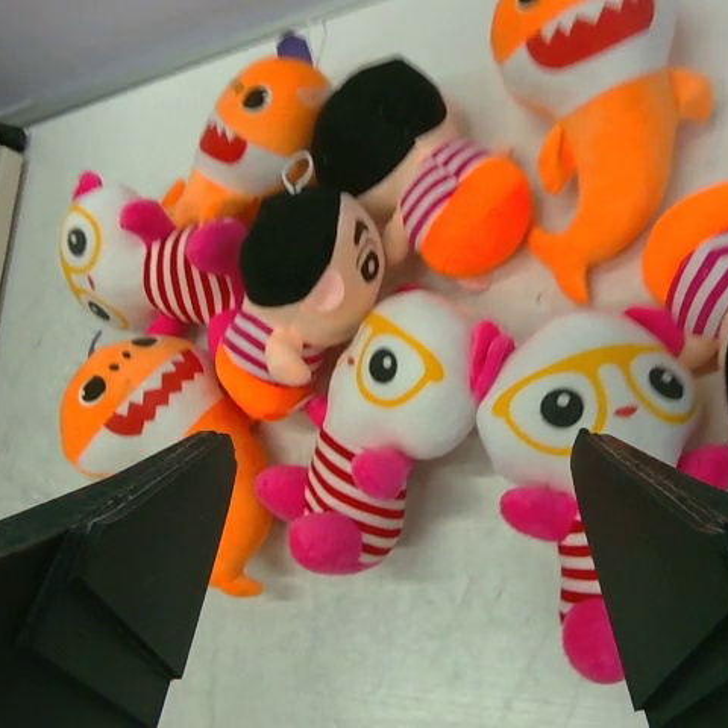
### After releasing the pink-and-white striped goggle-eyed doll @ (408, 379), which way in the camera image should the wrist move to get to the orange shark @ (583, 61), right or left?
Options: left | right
right

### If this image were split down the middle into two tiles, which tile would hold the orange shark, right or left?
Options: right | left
right

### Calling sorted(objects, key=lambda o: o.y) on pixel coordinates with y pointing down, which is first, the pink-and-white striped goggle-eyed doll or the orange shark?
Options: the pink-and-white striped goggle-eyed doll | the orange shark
the orange shark

